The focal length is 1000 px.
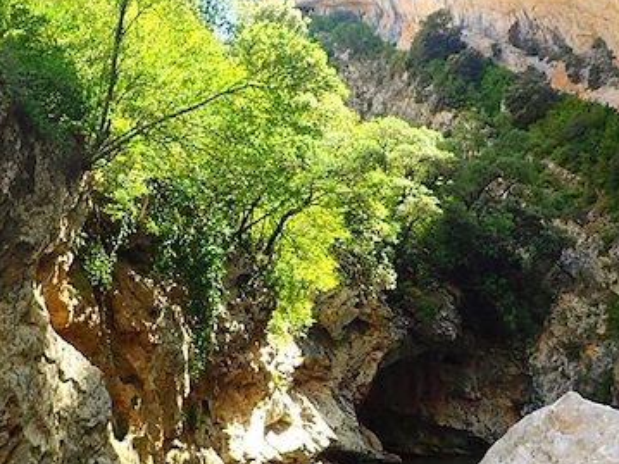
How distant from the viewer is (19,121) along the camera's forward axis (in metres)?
17.7

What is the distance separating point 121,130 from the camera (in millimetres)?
20431

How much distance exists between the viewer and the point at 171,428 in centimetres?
2493

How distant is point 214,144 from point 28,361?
6758 mm

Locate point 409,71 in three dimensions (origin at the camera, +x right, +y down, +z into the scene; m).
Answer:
(6.73, -10.71, 67.01)

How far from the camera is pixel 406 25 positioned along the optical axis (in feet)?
242

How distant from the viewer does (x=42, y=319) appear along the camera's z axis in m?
18.8

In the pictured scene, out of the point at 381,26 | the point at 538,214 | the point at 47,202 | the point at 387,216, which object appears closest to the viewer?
the point at 47,202

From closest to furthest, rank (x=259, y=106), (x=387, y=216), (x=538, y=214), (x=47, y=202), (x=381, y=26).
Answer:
(x=47, y=202), (x=259, y=106), (x=387, y=216), (x=538, y=214), (x=381, y=26)

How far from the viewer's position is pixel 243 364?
96.8ft

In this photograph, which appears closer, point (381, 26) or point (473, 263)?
point (473, 263)

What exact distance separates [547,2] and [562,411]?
48346mm

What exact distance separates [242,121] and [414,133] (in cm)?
2054

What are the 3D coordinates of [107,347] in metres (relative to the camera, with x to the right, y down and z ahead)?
(-4.51, 2.61, 22.79)

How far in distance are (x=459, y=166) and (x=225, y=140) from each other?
2305cm

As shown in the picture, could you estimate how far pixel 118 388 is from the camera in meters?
22.9

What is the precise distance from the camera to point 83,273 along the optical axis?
71.5 feet

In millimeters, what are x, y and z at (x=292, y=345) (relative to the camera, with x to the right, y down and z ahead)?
(-577, 3936, 34548)

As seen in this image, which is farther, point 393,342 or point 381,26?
point 381,26

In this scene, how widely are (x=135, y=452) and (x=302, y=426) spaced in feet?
39.8

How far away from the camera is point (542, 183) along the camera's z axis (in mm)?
46705

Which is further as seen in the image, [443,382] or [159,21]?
[443,382]

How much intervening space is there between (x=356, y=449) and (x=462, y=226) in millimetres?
10596
